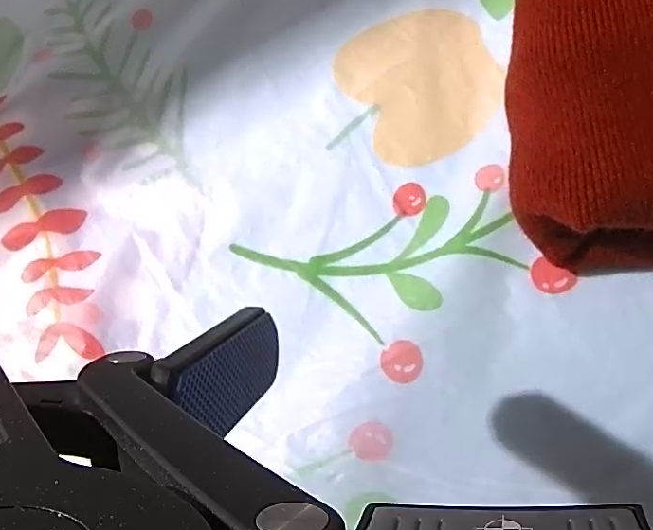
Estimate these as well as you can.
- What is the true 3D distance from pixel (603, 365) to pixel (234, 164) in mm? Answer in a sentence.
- In the real scene, pixel (603, 365) and pixel (234, 164) are separated by 146 mm, point to point.
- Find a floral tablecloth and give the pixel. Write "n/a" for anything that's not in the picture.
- (166, 106)
